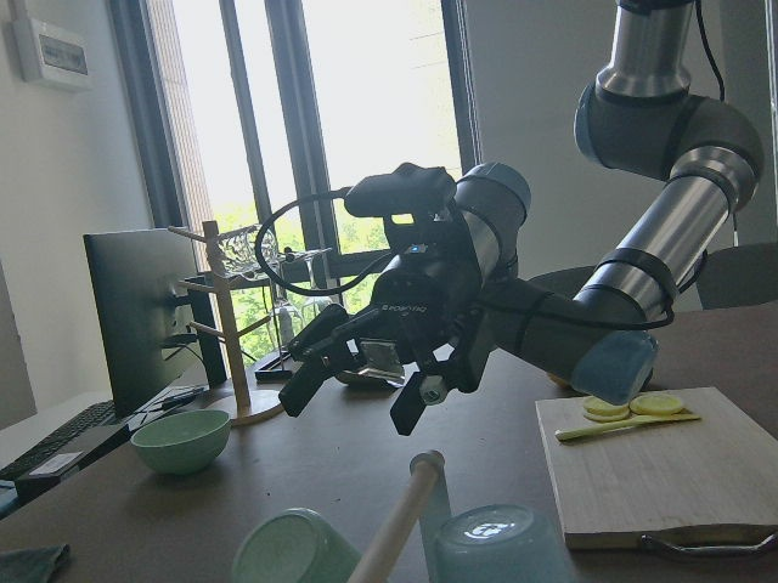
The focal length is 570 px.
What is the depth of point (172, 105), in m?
3.138
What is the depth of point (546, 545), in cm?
25.4
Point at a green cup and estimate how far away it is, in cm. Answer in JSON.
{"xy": [296, 547], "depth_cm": 27.7}
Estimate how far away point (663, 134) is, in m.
0.623
